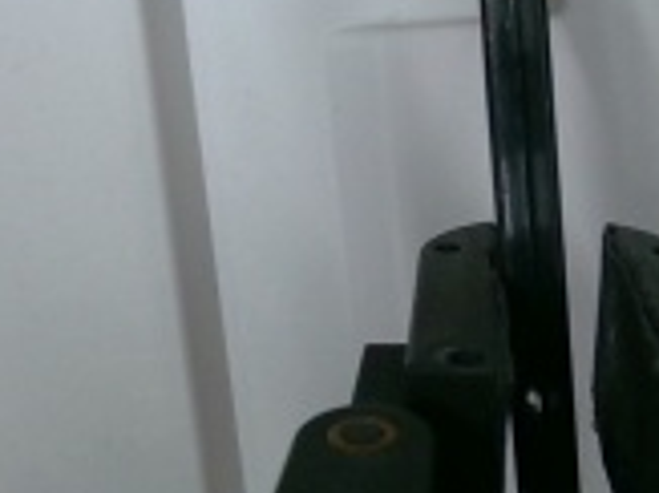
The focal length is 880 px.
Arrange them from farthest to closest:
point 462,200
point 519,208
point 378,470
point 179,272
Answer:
point 179,272
point 462,200
point 519,208
point 378,470

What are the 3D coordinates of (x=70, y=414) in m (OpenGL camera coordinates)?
(-0.038, -0.025, -0.139)

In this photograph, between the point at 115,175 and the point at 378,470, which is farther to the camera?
the point at 115,175

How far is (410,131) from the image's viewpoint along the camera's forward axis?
112mm

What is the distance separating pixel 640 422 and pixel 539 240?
2.0 cm

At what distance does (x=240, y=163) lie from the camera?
0.132 metres

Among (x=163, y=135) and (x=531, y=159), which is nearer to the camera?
(x=531, y=159)

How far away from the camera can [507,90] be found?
3.30 inches

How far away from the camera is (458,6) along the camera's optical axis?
0.119 metres

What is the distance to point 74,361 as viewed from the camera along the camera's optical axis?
13.7cm

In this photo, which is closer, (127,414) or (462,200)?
(462,200)

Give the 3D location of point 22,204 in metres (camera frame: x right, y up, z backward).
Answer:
(-0.043, 0.006, -0.133)

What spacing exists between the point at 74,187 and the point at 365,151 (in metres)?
0.044

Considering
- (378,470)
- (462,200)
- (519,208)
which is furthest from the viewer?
(462,200)

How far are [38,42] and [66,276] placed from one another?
33 millimetres

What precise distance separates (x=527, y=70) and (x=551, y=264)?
19 mm

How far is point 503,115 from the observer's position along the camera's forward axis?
84 millimetres

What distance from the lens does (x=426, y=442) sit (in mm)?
68

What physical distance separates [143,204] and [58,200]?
0.012m

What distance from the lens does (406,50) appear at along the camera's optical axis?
123mm

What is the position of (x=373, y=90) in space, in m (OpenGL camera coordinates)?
(0.006, 0.021, -0.121)

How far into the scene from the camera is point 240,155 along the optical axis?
132 mm
